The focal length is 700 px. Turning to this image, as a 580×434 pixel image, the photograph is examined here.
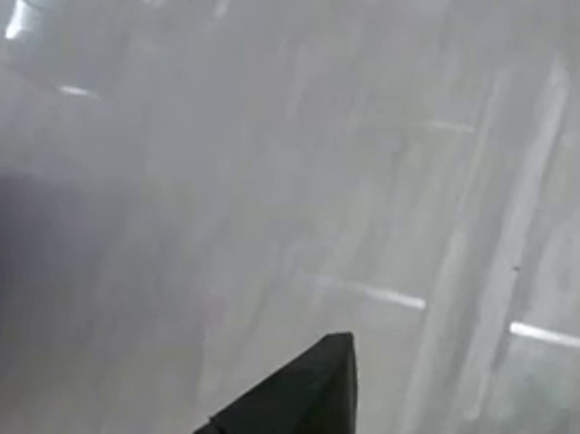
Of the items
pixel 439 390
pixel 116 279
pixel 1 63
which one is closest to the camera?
pixel 439 390

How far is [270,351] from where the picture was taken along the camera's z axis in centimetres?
20.8

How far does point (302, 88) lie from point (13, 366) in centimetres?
13.6

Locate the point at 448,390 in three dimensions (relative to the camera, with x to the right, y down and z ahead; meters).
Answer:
(0.043, 0.047, 0.181)

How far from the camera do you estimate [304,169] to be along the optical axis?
0.713 feet

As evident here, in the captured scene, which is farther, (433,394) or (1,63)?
(1,63)

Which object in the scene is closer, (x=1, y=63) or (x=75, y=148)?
(x=75, y=148)

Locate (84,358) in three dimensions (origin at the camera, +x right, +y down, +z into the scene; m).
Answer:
(-0.066, 0.046, 0.238)

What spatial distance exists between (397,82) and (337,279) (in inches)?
2.45

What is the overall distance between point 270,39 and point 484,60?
73 millimetres

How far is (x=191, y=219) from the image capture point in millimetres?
232

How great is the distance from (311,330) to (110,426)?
0.07 meters

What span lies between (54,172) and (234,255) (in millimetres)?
82

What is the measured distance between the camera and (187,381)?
0.716 feet

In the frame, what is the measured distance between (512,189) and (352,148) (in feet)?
0.17

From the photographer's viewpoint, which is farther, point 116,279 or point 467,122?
point 116,279

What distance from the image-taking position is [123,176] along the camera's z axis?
0.25m

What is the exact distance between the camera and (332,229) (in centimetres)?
20.8

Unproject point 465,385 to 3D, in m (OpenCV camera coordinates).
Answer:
(0.047, 0.045, 0.179)

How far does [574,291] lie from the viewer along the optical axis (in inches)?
6.75

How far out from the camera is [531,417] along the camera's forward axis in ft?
0.55

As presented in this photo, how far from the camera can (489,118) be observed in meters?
0.19

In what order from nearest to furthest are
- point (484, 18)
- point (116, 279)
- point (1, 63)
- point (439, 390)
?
point (439, 390) → point (484, 18) → point (116, 279) → point (1, 63)
